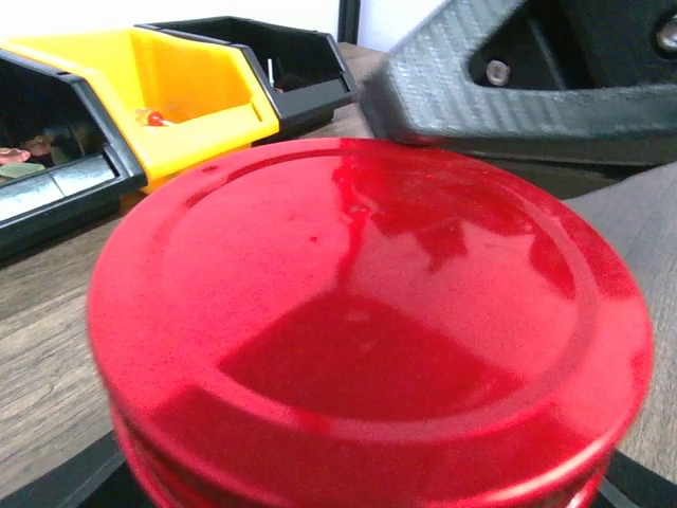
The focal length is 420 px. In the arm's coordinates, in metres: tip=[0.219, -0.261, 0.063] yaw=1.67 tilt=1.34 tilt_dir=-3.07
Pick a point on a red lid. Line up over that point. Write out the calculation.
Red lid: pixel (360, 339)
Going straight down, the gripper lands at: (345, 408)
Error right in the picture ≈ -0.002 m
Error up in the picture ≈ -0.021 m (measured in the arm's xy plane; from this camera angle, the point appears above the landing spot)
Picture right, in the arm's axes = (cos(yaw), sin(yaw)) = (cos(1.67), sin(1.67)) = (-0.099, 0.995)
Picture up, in the arm's axes = (-sin(yaw), cos(yaw)) = (-0.995, -0.099)
Move = error right · picture right + error up · picture up = -0.002 · (-0.099, 0.995) + (-0.021) · (-0.995, -0.099) = (0.021, 0.000) m
New position = tip + move = (0.219, -0.261) + (0.021, 0.000) = (0.240, -0.261) m
Distance to move = √(0.021² + 0.000²) = 0.021 m
Lined up to begin with (within 0.02 m)? 0.021 ≥ 0.02, so no
